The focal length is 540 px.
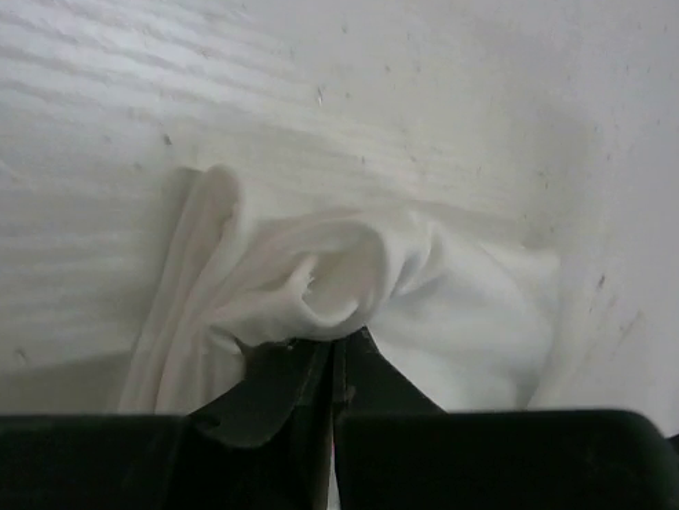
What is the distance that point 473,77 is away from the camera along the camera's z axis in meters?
0.185

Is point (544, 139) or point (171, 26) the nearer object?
point (171, 26)

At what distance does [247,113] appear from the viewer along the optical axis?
0.415ft

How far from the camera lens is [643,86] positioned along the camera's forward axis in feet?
0.984

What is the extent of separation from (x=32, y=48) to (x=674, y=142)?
1.275 ft

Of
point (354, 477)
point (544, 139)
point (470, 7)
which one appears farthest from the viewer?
point (544, 139)

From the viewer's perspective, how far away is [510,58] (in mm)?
198

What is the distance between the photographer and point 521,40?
7.92 inches

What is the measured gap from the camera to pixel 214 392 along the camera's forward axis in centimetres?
12.3

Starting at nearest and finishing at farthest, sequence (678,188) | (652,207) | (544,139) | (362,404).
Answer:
(362,404) → (544,139) → (652,207) → (678,188)

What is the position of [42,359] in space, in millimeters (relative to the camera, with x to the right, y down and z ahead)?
(-58, 20, 105)

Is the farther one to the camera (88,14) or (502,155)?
(502,155)

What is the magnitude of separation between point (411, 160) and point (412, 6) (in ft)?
0.148

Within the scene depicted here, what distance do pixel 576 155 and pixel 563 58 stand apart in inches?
1.92

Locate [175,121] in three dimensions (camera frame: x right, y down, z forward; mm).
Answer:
(-35, -28, 115)

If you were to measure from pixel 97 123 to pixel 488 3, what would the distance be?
13.9cm

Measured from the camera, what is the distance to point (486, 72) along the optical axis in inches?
7.48

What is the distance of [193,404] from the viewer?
12.3 centimetres

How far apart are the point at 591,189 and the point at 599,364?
0.437 feet

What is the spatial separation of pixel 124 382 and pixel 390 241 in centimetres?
7.4

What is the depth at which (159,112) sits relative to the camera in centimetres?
11.2

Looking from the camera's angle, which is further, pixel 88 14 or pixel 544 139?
pixel 544 139

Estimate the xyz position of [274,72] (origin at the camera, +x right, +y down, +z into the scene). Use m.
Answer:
(-0.015, -0.044, 0.129)
